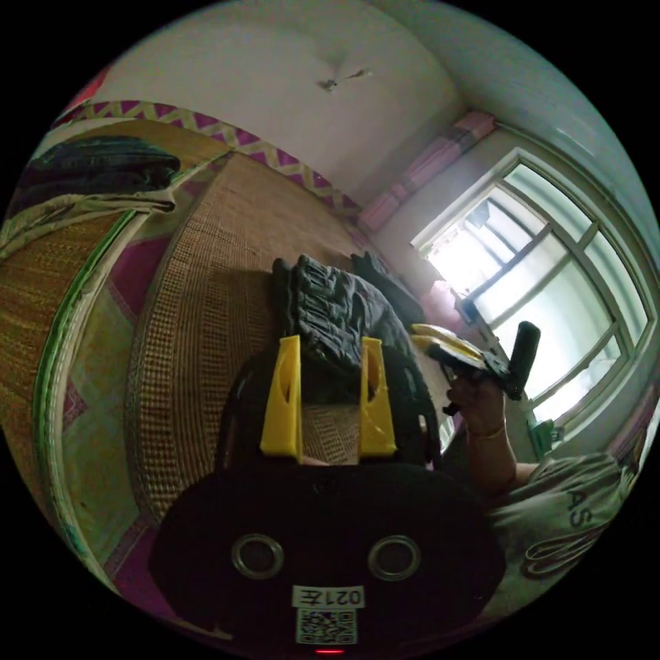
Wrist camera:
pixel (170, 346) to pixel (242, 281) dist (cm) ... 19
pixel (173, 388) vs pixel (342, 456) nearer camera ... pixel (173, 388)
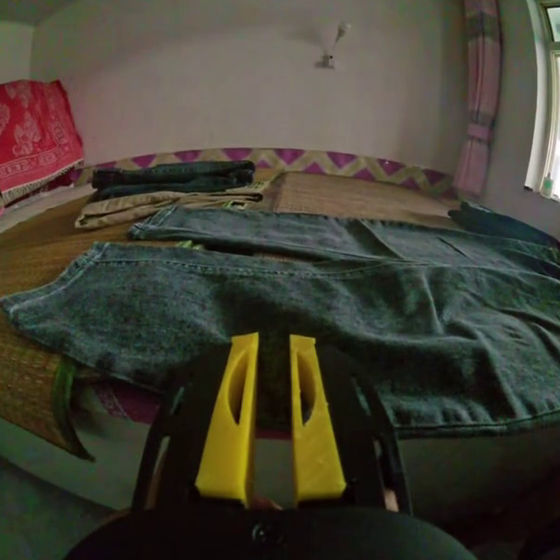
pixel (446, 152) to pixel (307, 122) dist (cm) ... 124
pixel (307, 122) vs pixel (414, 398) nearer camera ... pixel (414, 398)
